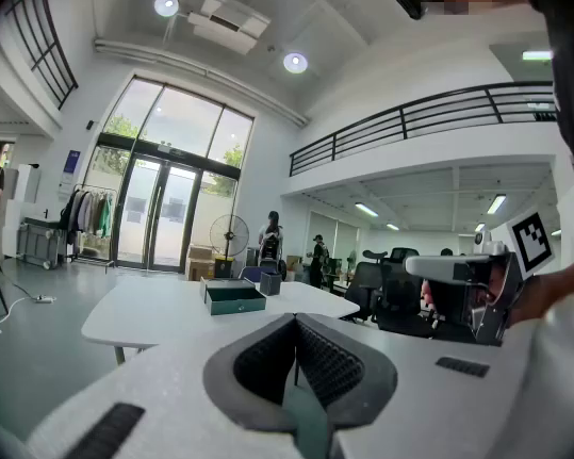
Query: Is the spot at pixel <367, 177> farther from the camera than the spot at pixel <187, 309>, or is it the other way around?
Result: The spot at pixel <367, 177>
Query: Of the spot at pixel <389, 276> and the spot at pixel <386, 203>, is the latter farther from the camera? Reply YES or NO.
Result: YES
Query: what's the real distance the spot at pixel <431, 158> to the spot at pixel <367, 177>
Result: Around 3.8 ft
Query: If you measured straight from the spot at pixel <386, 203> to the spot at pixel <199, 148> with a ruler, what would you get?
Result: Around 17.5 ft
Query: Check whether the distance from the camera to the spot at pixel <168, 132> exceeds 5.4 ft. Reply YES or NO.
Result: YES
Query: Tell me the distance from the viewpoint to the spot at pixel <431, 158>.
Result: Around 5.6 ft
